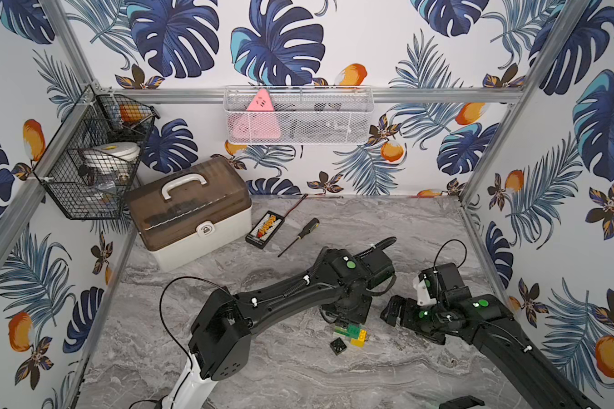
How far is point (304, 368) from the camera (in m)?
0.858
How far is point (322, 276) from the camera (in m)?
0.567
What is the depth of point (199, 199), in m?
0.954
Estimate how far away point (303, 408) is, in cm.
80.0
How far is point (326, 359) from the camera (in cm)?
86.9
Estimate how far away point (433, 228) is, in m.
1.155
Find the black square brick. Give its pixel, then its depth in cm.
(337, 347), 87.2 cm
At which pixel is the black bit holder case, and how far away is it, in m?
(264, 229), 1.114 m
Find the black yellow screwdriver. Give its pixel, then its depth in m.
(309, 228), 1.116 m
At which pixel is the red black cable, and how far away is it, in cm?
(304, 197), 123.4 cm
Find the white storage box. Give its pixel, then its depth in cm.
(185, 215), 90.1 cm
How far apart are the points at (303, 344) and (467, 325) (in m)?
0.440
